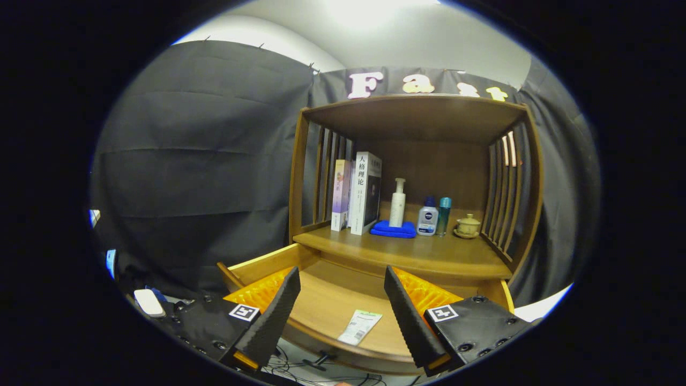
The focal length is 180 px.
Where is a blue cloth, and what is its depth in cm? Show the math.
Pixel: (403, 232)
Endpoints: (372, 228), (415, 230)
Size in pixels = √((415 − 372)² + (230 − 228)²) = 43 px
Physical size ≈ 12.7 cm
Distance from the camera = focal length × physical size ÷ size in pixels = 180 × 12.7 ÷ 43 = 53.2 cm
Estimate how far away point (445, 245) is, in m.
0.404
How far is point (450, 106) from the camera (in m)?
0.296
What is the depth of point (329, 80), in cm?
123.8
